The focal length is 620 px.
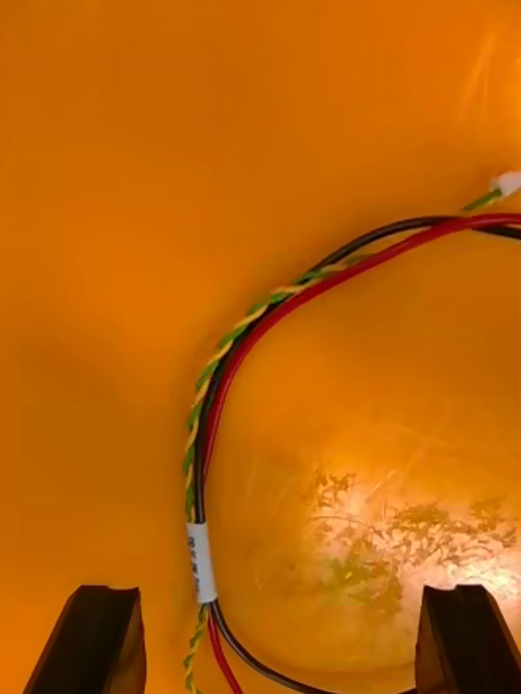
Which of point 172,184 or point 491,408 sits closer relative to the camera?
point 172,184

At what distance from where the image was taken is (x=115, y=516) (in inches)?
5.47

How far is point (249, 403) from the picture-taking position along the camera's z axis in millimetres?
127

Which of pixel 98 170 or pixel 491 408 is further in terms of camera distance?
pixel 491 408

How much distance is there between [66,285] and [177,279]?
20mm

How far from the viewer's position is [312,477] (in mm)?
135

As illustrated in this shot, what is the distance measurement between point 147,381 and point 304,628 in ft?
0.256

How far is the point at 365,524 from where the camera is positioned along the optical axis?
0.466 feet

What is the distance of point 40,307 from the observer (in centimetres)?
11.6

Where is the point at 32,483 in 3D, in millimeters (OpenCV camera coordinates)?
(-48, 29, 134)

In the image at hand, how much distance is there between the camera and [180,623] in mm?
155

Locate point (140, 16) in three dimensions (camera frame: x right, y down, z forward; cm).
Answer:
(-1.9, -5.1, 9.3)

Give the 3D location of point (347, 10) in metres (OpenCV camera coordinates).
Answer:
(0.014, -0.053, 0.093)

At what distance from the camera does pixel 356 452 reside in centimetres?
13.3

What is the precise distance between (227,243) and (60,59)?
1.58 inches

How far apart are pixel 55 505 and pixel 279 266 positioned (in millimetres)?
72

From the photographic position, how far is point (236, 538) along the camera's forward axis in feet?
0.469

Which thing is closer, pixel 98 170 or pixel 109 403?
pixel 98 170

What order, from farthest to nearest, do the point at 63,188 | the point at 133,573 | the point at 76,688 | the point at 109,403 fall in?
the point at 133,573 > the point at 109,403 > the point at 63,188 > the point at 76,688

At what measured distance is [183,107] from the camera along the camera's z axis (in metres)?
0.100

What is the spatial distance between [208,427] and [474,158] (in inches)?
2.85

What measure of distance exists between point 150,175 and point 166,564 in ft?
0.291

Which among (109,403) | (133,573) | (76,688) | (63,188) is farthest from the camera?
(133,573)
